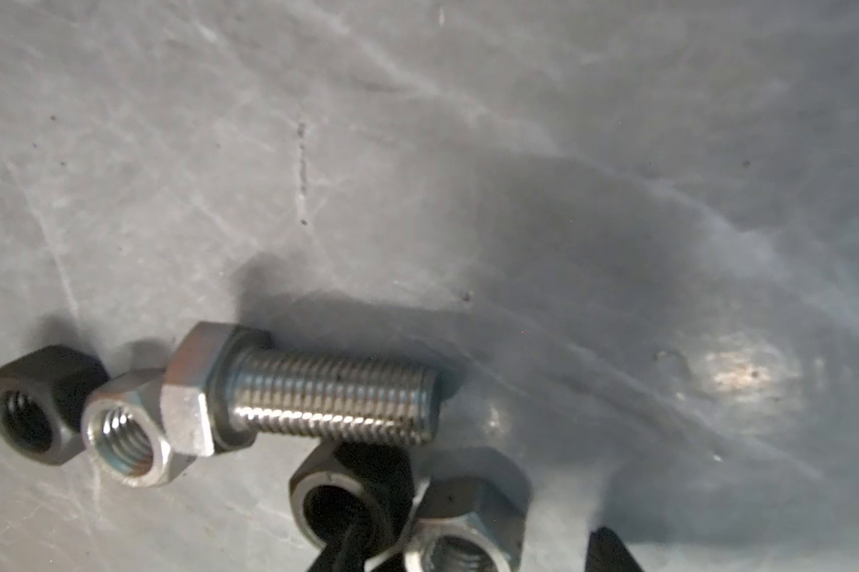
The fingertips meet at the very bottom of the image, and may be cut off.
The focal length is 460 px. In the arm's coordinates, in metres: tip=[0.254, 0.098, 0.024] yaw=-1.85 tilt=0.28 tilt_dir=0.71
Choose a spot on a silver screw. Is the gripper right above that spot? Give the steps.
Silver screw: at (300, 397)
Where the gripper would land: (474, 537)
Gap right in the image ≈ -0.032 m
Gap up in the image ≈ 0.031 m
Image right, in the arm's axes = (cos(yaw), sin(yaw)) = (cos(-1.85), sin(-1.85)) = (-0.276, -0.961)
Image up, in the arm's axes = (-sin(yaw), cos(yaw)) = (0.961, -0.276)
Move = gap right × image right + gap up × image up = -0.032 × (-0.276, -0.961) + 0.031 × (0.961, -0.276) = (0.039, 0.022) m
Target = tip + move = (0.254, 0.098) + (0.039, 0.022) = (0.293, 0.120) m
Length of the move = √(0.039² + 0.022²) = 0.045 m
Lined up (within 0.02 m)? 0.045 ≥ 0.02, so no
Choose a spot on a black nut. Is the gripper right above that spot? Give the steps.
Black nut: at (32, 404)
Where the gripper would land: (474, 537)
Gap right in the image ≈ -0.112 m
Gap up in the image ≈ 0.017 m
Image right, in the arm's axes = (cos(yaw), sin(yaw)) = (cos(-1.85), sin(-1.85)) = (-0.276, -0.961)
Image up, in the arm's axes = (-sin(yaw), cos(yaw)) = (0.961, -0.276)
Move = gap right × image right + gap up × image up = -0.112 × (-0.276, -0.961) + 0.017 × (0.961, -0.276) = (0.047, 0.103) m
Target = tip + move = (0.254, 0.098) + (0.047, 0.103) = (0.301, 0.201) m
Length of the move = √(0.047² + 0.103²) = 0.113 m
Lined up (within 0.02 m)? 0.113 ≥ 0.02, so no
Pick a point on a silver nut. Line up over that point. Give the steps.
Silver nut: at (128, 437)
Where the gripper would land: (474, 537)
Gap right in the image ≈ -0.085 m
Gap up in the image ≈ 0.011 m
Image right, in the arm's axes = (cos(yaw), sin(yaw)) = (cos(-1.85), sin(-1.85)) = (-0.276, -0.961)
Image up, in the arm's axes = (-sin(yaw), cos(yaw)) = (0.961, -0.276)
Move = gap right × image right + gap up × image up = -0.085 × (-0.276, -0.961) + 0.011 × (0.961, -0.276) = (0.034, 0.079) m
Target = tip + move = (0.254, 0.098) + (0.034, 0.079) = (0.288, 0.177) m
Length of the move = √(0.034² + 0.079²) = 0.086 m
Lined up before the move (within 0.02 m)? 0.086 ≥ 0.02, so no
